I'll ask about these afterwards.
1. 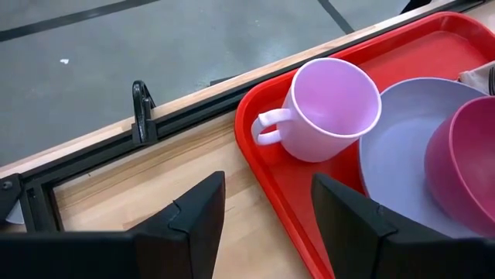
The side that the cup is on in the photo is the right.
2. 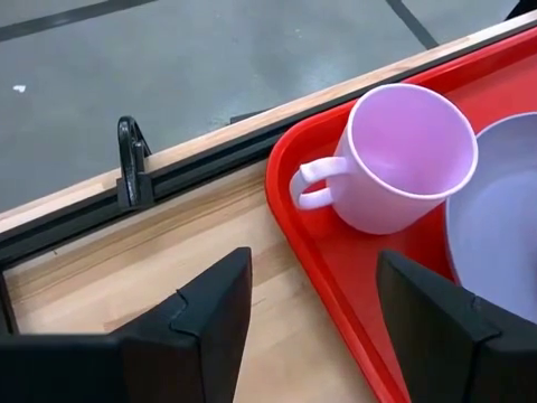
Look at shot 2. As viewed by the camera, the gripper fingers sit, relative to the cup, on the left.
